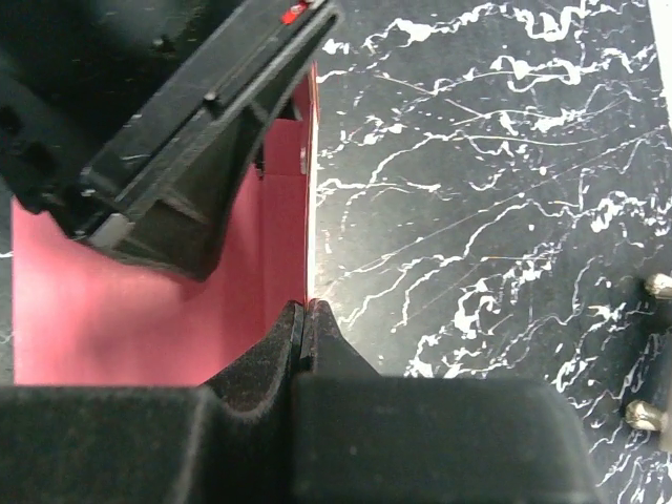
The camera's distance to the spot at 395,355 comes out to 27.2 centimeters.
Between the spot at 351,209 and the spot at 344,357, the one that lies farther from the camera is the spot at 351,209.
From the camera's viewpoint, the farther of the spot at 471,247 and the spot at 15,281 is the spot at 471,247.
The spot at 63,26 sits 9.0 centimeters from the camera.
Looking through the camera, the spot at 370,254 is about 26.5 centimeters away.
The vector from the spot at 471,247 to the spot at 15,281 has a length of 25.9 centimeters.
